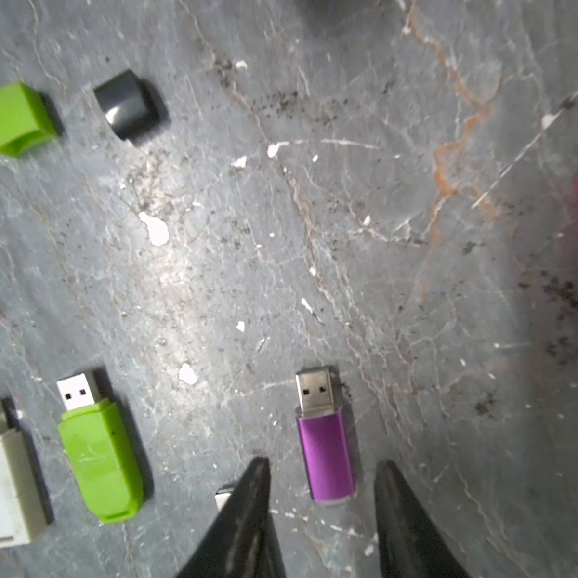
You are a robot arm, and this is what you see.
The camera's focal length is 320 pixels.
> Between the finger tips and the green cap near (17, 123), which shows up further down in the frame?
The finger tips
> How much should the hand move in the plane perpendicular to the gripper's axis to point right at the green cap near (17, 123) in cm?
Left: 10.6cm / up: 8.6cm
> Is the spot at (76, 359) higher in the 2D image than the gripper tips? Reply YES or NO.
YES
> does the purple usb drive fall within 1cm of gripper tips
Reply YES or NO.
NO
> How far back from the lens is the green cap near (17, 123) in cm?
11.0cm
